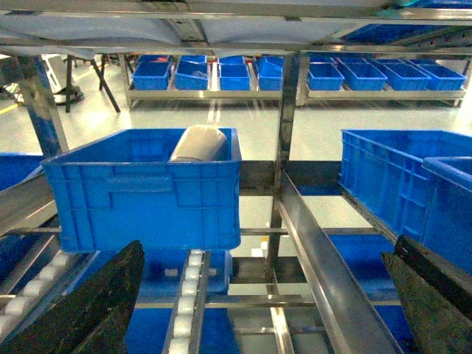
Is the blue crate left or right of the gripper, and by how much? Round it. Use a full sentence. The lateral move that lines the hand up with the blue crate is 16 centimeters left.
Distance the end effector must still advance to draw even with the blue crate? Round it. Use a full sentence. Ignoring sideways offset, the blue crate is ahead of the fingertips along the gripper's axis by 33 centimeters.
